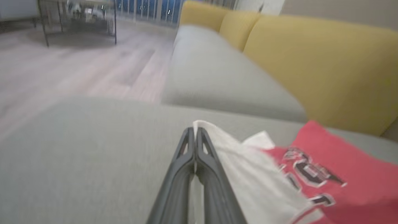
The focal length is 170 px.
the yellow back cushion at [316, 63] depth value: 71 cm
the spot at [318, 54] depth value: 72 cm
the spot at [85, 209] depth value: 16 cm
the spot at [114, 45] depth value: 201 cm
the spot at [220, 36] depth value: 221 cm
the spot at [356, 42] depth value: 58 cm
